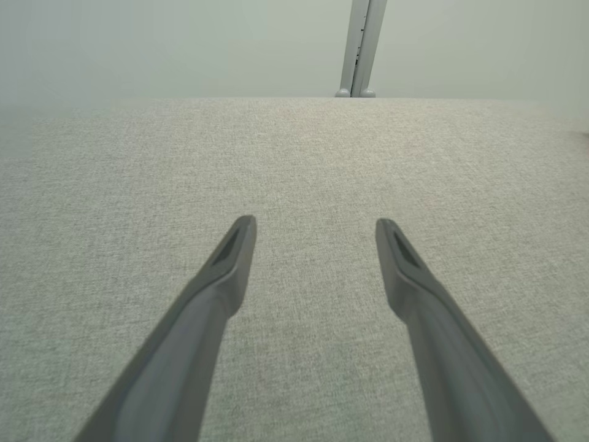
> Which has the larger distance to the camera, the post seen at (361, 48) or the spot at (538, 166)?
The post seen at (361, 48)
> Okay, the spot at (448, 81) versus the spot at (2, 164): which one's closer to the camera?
The spot at (2, 164)
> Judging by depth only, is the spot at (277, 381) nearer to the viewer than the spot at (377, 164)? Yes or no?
Yes
